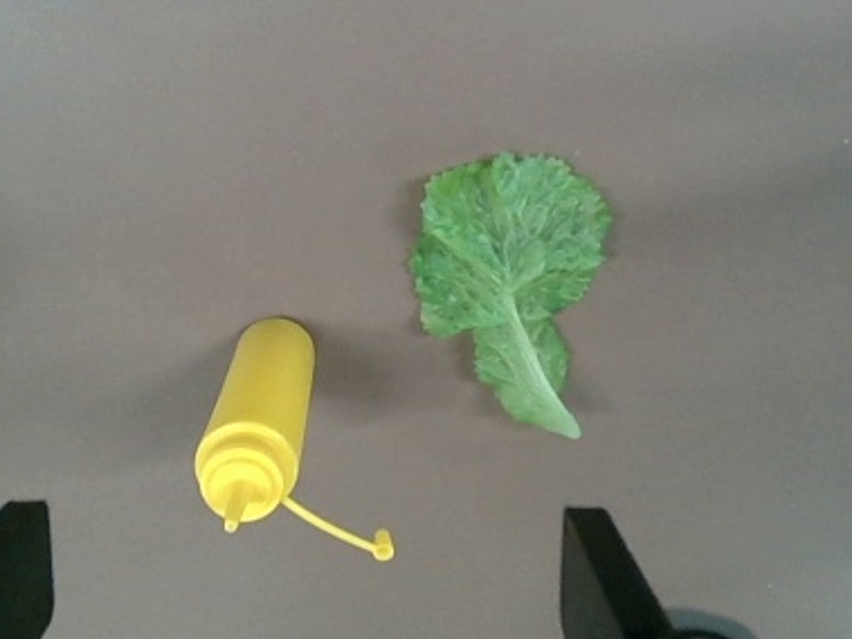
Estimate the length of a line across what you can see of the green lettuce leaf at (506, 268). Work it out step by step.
Actual size ≈ 13.9 cm
Endpoints: (489, 387), (523, 155)
Apparent size = sqrt((523 - 489)^2 + (387 - 155)^2) = 234 px
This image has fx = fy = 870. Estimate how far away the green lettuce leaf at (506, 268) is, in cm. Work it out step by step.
Depth = focal length * actual size / apparent size = 870 * 13.9 / 234 = 51.7 cm
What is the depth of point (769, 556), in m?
0.573
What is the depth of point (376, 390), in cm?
54.0
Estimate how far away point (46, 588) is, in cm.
15.1
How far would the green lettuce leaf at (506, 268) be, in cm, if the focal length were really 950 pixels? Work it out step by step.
Depth = focal length * actual size / apparent size = 950 * 13.9 / 234 = 56.4 cm
